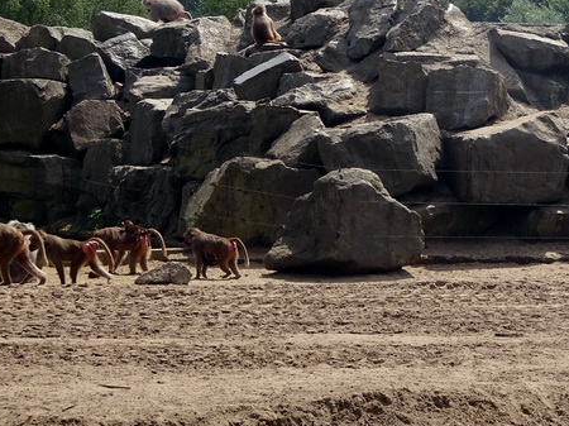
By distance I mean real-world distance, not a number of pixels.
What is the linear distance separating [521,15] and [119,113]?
35470 millimetres

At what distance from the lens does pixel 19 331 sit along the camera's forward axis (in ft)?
34.5

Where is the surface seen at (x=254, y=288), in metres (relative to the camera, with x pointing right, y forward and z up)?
(-0.30, 13.00, -0.79)

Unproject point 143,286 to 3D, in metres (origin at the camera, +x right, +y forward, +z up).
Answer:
(-1.48, 13.24, -0.77)

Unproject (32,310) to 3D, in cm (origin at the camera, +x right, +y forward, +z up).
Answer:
(-229, 1155, -88)

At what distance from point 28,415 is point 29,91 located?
14.2 metres

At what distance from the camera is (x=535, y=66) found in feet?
65.5

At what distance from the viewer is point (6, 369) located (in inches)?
362

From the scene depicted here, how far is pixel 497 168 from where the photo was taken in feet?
53.9

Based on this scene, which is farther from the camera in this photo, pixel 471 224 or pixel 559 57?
pixel 559 57

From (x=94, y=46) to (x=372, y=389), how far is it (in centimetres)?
1606

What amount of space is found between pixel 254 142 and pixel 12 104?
538cm

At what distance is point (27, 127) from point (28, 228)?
5.97m

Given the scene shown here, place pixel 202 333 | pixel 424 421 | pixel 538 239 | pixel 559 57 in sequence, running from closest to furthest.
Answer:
pixel 424 421
pixel 202 333
pixel 538 239
pixel 559 57

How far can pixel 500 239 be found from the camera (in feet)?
54.9

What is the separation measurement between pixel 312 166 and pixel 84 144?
5.57 meters

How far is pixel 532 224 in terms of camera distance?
55.1 ft

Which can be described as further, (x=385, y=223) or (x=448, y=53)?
(x=448, y=53)

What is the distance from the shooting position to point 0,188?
21596 mm

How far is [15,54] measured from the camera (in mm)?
22635

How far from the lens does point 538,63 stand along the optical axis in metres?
19.9

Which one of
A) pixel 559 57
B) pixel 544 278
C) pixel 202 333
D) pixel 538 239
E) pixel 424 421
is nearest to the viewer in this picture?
pixel 424 421
